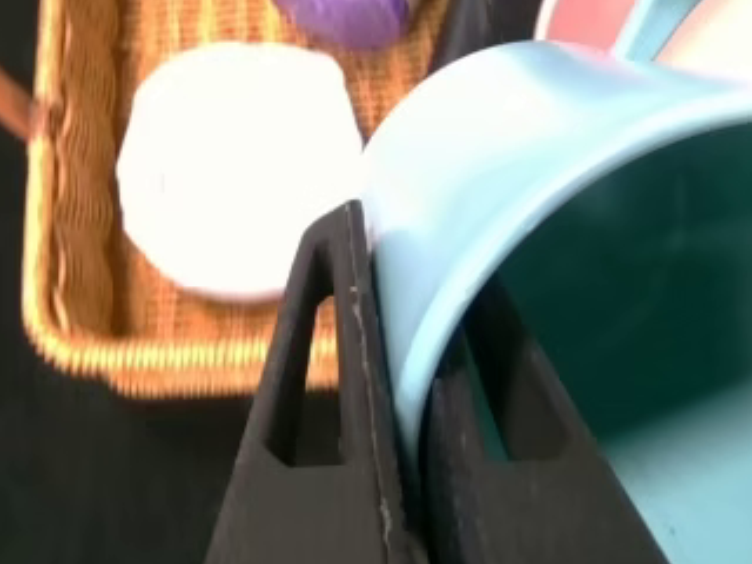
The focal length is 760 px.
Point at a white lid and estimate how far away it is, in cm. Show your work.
Pixel: (236, 165)
Edge pixels: (217, 299), (257, 44)
Apparent span = √((257 - 217)² + (299 - 44)²) = 258 px
Physical span ≈ 10.7 cm
Distance from the camera = focal length · physical span / apparent span = 760 · 10.7 / 258 = 31.5 cm
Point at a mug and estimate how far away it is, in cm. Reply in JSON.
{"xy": [710, 327], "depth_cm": 14.0}
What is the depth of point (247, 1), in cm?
36.9
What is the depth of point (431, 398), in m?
0.085
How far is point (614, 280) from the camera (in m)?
0.155
